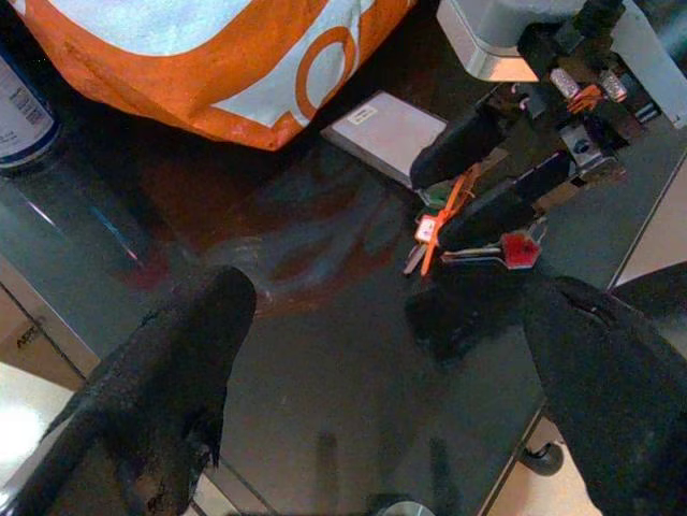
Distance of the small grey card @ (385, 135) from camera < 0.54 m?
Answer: Yep.
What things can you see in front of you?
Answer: I can see a patterned bag, a flat pale rectangular object, a bunch of keys, part of a cylindrical can and another robot gripper on a dark table.
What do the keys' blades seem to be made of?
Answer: Metal
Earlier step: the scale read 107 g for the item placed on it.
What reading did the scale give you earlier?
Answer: 107 g
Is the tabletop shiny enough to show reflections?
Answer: Yes, the dark tabletop shows reflections of things around it.
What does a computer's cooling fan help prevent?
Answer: It helps prevent the computer's parts from overheating.
